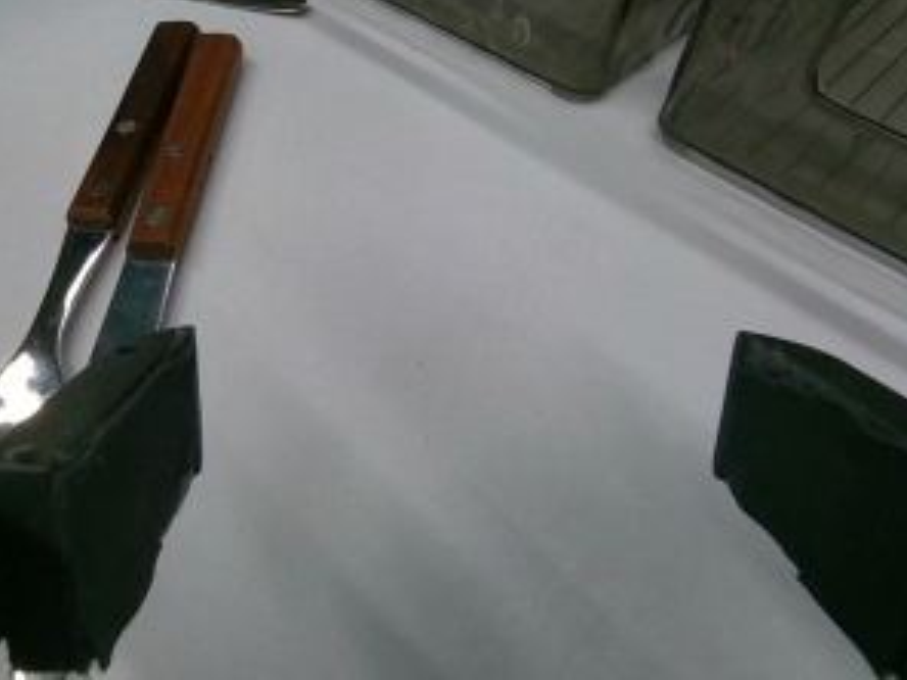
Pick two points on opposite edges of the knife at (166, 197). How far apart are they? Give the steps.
Real size ≈ 1.5 cm
Endpoints: (142, 190), (195, 206)
Size in pixels = √((195 − 142)² + (206 − 190)²) = 55 px
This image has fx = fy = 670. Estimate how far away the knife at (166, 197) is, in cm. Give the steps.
Depth = focal length × real size / size in pixels = 670 × 1.5 / 55 = 18.3 cm
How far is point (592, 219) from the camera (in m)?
0.185
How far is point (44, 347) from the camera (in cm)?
15.5
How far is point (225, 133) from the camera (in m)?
0.210
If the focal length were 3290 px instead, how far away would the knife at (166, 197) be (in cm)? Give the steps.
Depth = focal length × real size / size in pixels = 3290 × 1.5 / 55 = 89.7 cm
